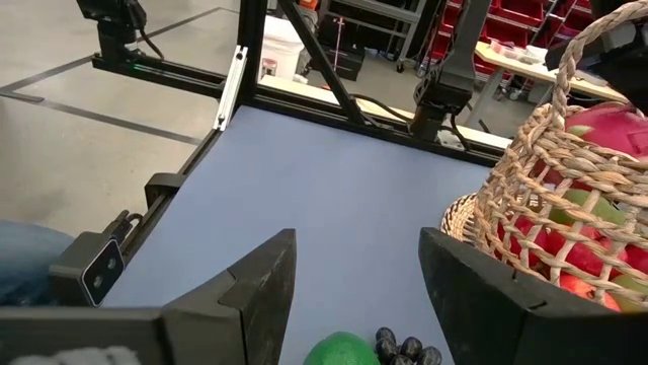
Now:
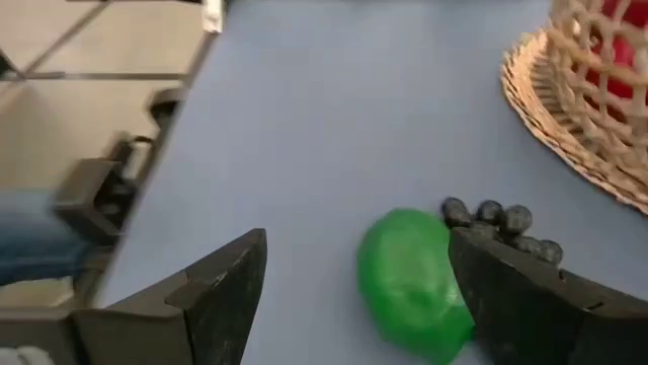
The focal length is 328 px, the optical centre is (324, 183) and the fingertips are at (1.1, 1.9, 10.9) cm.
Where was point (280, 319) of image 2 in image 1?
out of view
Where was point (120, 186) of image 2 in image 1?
[112, 260]
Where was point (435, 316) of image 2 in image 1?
out of view
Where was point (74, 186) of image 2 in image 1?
[73, 255]
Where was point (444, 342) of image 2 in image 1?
out of view
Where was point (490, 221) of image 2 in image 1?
[410, 356]
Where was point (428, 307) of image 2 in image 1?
out of view
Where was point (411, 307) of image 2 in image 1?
out of view
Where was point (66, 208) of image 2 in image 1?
[60, 275]
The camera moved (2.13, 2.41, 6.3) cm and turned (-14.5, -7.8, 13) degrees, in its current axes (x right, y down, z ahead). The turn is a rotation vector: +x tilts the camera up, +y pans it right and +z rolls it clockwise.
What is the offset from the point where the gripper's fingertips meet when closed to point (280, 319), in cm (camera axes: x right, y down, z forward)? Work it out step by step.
In image 1: out of view, so can't triangulate
Depth by eye ≈ 20.6 cm
Right of the camera = (x − centre x) × depth ÷ focal length = (280 − 324) × 20.6 ÷ 328 = -2.8 cm
Down from the camera = (y − centre y) × depth ÷ focal length = (319 − 183) × 20.6 ÷ 328 = 8.5 cm
From the fingertips = (right, down, depth) − fingertips = (-2.8, 8.5, 20.6) − (1.1, 1.9, 10.9) = (-3.9, 6.6, 9.7) cm
If I closed now, would that point be between the fingertips? no
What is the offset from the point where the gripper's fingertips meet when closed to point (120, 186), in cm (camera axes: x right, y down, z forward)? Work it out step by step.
In image 1: (112, 260)
Lens distortion: small
With the camera's turn undone = (112, 260) rotated by (14.5, 7.8, -13) degrees = (188, 210)
Shift in x = 188 − 120 = 68 px
Pixels from centre = 188 − 324 = -136 px
Depth = (focal length × move right − pixels from centre × move ahead) ÷ shift = (328 × 2.13 − (-136) × 6.3) ÷ 68 = (698.64 − (-856.8)) ÷ 68 = 1555.44 ÷ 68 = 22.9 cm
Right of the camera ≈ -14.4 cm
Down from the camera ≈ 0.1 cm
From the fingertips = (right, down, depth) − fingertips = (-14.4, 0.1, 22.9) − (1.1, 1.9, 10.9) = (-15.5, -1.8, 12.0) cm
If I closed now, would that point be between the fingertips? no
